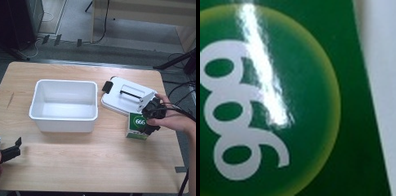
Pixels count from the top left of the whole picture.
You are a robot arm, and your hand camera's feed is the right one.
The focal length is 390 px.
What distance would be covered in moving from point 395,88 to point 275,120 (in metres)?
0.078

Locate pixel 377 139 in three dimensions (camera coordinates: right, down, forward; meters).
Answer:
(0.021, 0.011, 0.113)

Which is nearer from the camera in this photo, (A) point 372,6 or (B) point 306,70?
(B) point 306,70

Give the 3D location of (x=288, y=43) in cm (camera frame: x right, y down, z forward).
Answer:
(-0.3, -1.4, 10.3)

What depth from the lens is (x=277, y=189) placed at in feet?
0.341

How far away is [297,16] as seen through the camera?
0.338 feet

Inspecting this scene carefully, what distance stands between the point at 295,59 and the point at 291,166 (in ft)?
0.092

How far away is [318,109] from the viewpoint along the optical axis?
10.6 cm

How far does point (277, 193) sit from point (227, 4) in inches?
2.00

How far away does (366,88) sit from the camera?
111mm

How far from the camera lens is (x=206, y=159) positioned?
3.86 inches

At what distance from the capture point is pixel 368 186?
0.369ft

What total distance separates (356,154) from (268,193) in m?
0.026

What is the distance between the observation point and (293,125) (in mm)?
104

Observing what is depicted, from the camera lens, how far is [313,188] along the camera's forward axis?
10.7 centimetres

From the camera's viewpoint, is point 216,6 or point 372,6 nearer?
point 216,6
